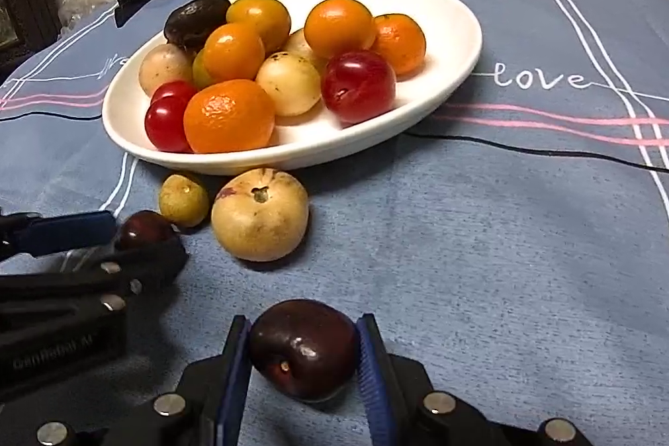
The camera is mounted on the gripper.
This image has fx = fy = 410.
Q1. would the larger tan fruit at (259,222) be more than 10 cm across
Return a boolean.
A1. False

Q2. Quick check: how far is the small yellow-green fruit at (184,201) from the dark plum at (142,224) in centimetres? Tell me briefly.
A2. Just about 2.3 cm.

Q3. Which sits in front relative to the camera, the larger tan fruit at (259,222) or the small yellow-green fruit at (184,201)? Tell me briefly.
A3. It's the larger tan fruit.

